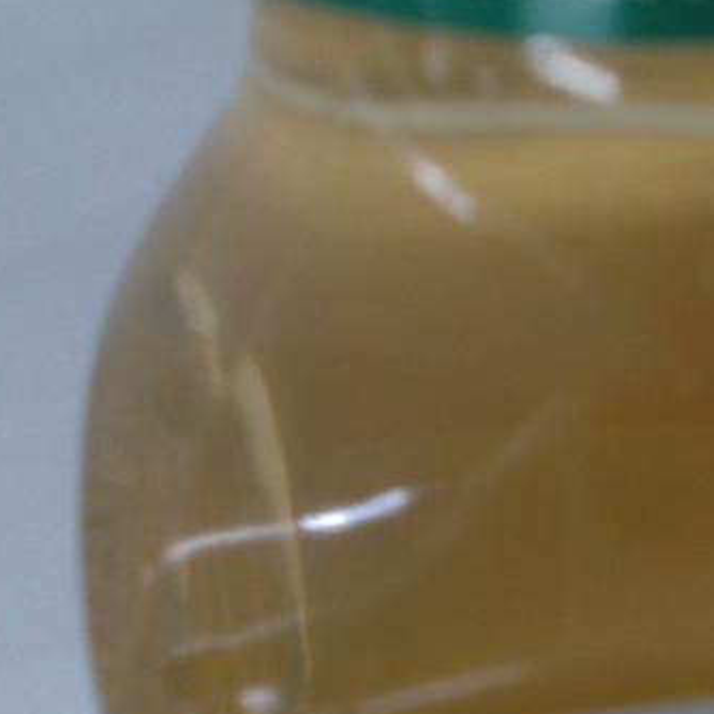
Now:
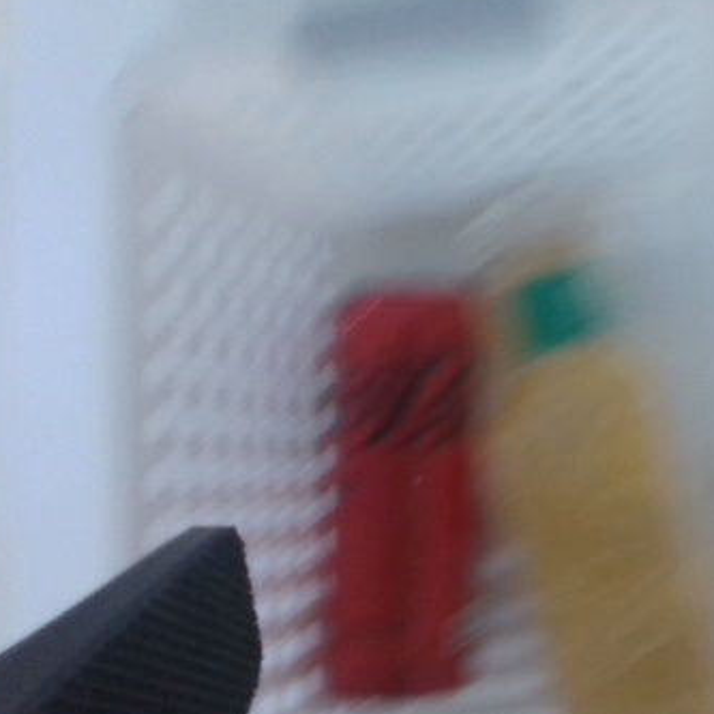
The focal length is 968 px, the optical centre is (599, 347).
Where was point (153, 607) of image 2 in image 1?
on the gripper
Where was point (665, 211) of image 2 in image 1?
out of view
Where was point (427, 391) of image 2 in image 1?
out of view
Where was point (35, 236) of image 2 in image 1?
out of view
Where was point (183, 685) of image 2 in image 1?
on the gripper
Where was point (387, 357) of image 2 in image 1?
out of view
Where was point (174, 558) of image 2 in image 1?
on the gripper
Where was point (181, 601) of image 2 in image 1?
on the gripper
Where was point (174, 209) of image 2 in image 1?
out of view
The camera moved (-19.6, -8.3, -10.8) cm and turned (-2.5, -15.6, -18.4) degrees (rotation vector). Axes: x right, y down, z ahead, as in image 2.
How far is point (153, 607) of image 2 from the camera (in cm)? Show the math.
Match in image 1: it moves with the camera, so can't triangulate
Depth ≈ 9.8 cm
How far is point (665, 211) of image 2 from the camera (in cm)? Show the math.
Match in image 1: out of view, so can't triangulate
Depth ≈ 40.1 cm
